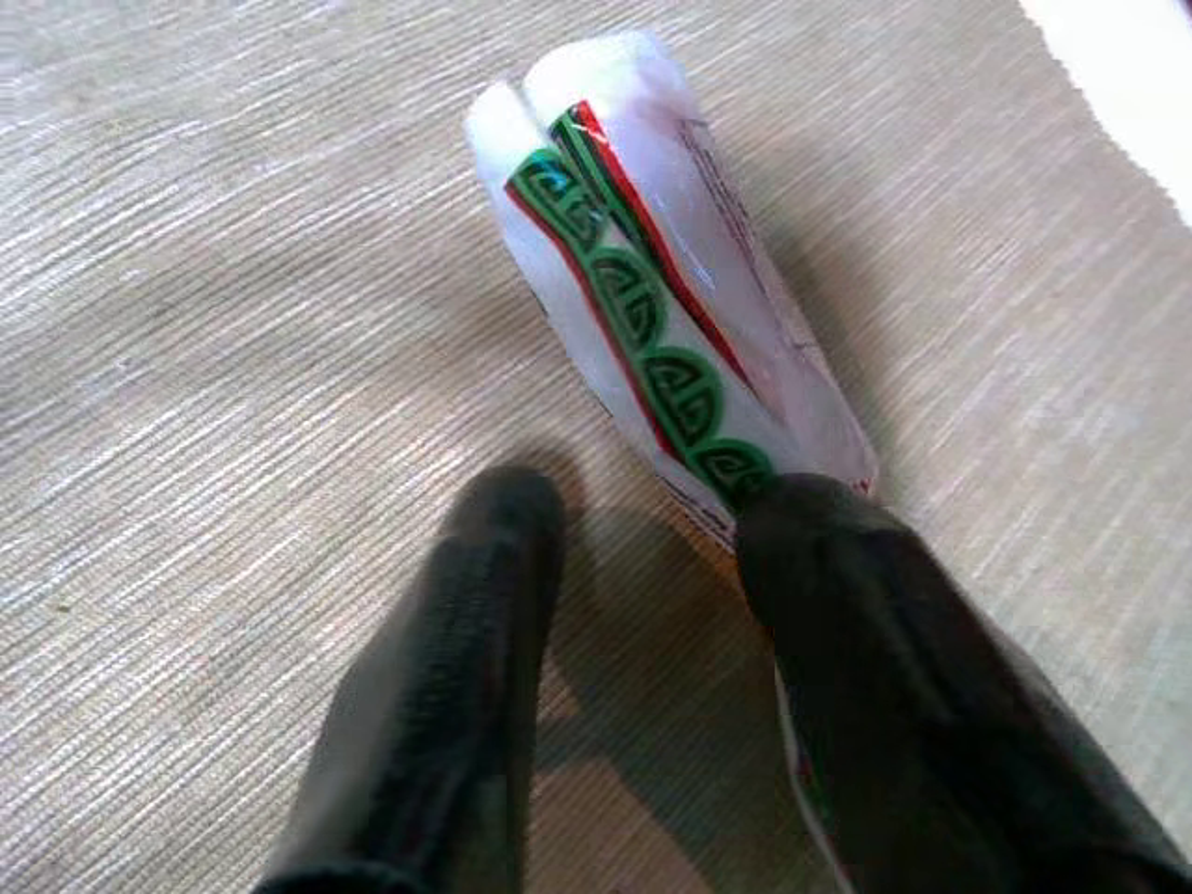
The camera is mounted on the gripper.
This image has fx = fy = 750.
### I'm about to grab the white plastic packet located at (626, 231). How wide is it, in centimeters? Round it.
3 centimeters

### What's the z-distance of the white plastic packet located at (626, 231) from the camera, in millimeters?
104 millimeters

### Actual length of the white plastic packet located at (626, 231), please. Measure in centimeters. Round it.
7 centimeters

